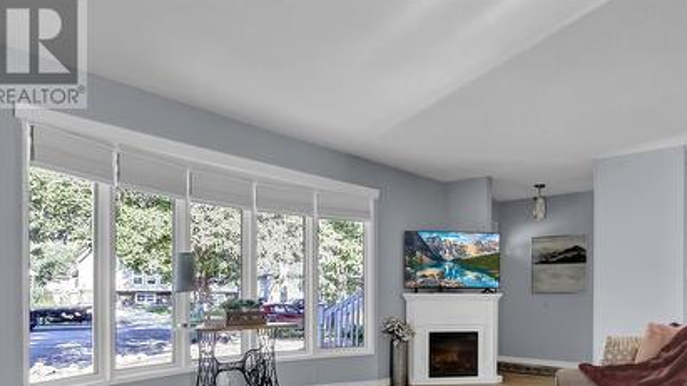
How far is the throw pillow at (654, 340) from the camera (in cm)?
270.7
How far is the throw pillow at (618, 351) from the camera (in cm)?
291.6
